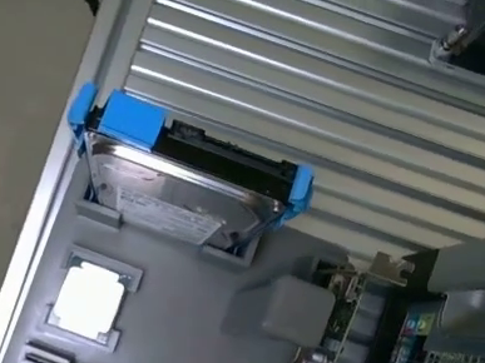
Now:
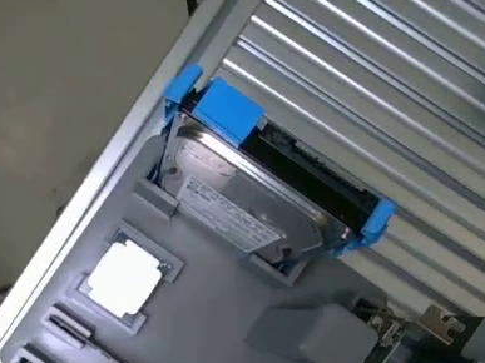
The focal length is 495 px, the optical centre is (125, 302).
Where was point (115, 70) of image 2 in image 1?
[45, 97]
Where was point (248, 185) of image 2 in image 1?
[173, 184]
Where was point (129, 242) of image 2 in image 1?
[85, 263]
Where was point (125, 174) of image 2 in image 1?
[65, 199]
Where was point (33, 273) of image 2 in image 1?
[0, 317]
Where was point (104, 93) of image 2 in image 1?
[39, 121]
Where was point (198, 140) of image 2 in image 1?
[113, 154]
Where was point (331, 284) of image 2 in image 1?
[289, 254]
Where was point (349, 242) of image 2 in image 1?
[282, 213]
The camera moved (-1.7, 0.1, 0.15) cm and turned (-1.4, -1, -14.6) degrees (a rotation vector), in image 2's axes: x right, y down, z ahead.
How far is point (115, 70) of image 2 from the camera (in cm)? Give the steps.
In image 1: (45, 97)
Lens distortion: small
Without the rotation = (45, 97) rotated by (1.4, 1, 14.6) degrees = (109, 71)
Parallax in x = 109 - 115 = -6 px, too small to triangulate
Depth ≈ 121.3 cm
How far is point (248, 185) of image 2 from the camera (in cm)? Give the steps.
In image 1: (173, 184)
Lens distortion: small
Without the rotation = (173, 184) rotated by (1.4, 1, 14.6) degrees = (212, 188)
Parallax in x = 212 - 248 = -36 px
Pixels from centre = 212 - 125 = 87 px
Depth = (focal length * move right - pixels from centre * move ahead) / parallax = (495 * (-1.7) - 87 * 0.15) / (-36) = (-841.5 - 13.05) / (-36) = -854.55 / (-36) = 23.7 cm
